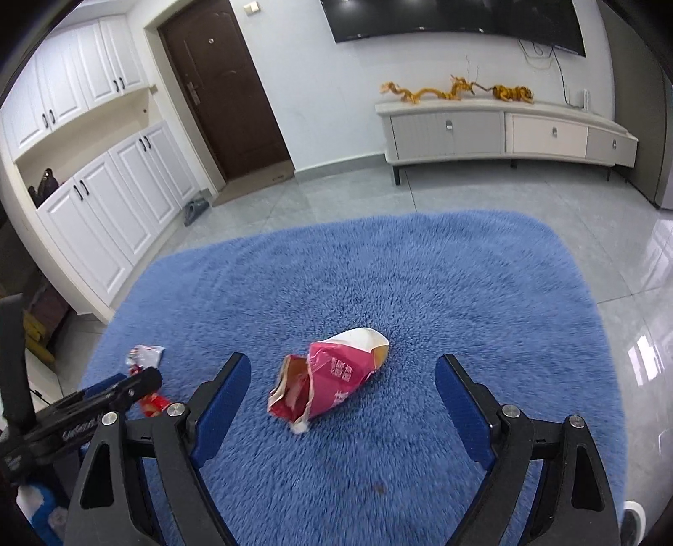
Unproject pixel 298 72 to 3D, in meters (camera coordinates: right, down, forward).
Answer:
(-0.245, -1.189, 1.055)

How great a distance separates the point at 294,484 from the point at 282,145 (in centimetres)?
233.4

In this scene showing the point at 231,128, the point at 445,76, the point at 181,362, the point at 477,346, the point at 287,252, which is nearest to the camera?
the point at 477,346

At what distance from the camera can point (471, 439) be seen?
69 mm

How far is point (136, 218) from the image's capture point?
1406 millimetres

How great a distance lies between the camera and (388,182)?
4.263 ft

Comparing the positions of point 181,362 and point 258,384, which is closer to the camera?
point 258,384

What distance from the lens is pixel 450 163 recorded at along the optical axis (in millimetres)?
1303

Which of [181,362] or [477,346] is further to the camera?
[181,362]

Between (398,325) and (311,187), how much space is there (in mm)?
1523

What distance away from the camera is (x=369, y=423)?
12.6 cm

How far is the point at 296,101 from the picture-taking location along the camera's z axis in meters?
1.20

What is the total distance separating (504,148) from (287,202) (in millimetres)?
1261

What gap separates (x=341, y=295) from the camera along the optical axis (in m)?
0.19

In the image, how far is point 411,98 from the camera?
39.51 inches

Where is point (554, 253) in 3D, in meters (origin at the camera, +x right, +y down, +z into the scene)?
(0.175, -0.028, 0.160)

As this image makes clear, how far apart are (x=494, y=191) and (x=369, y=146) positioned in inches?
30.05

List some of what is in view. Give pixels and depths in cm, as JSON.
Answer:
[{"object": "pink crumpled packet", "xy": [328, 374], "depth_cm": 12.5}]
